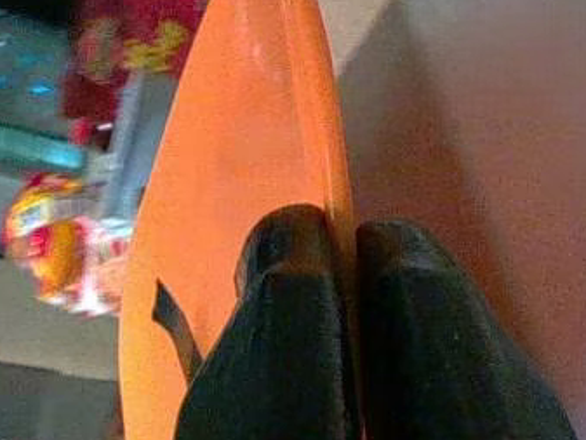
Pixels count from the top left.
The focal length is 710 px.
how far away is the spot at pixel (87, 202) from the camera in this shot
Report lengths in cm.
55.8
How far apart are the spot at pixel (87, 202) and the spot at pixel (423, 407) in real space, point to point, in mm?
526
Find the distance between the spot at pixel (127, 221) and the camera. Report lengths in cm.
33.3
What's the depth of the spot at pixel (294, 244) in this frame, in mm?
83
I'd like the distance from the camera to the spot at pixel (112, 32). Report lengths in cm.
41.8
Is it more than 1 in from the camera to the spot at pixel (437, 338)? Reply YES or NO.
YES
